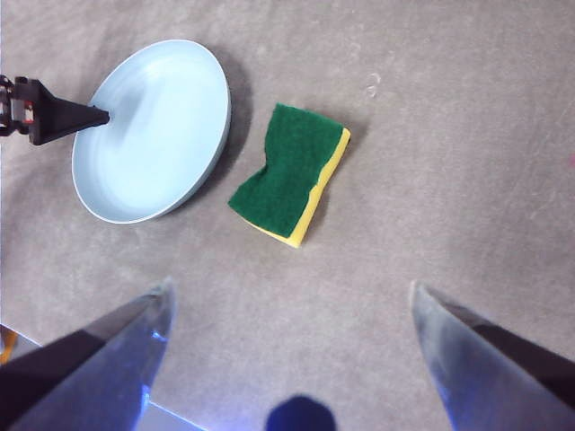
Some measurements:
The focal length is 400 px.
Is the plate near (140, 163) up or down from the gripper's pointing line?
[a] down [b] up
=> [a] down
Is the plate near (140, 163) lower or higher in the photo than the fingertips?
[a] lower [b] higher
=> [b] higher
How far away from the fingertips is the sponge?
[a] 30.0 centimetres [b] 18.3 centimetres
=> [b] 18.3 centimetres
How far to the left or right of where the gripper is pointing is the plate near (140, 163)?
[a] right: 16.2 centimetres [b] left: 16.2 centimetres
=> [b] left: 16.2 centimetres
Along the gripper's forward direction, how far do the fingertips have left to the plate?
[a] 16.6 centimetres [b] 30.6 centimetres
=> [b] 30.6 centimetres
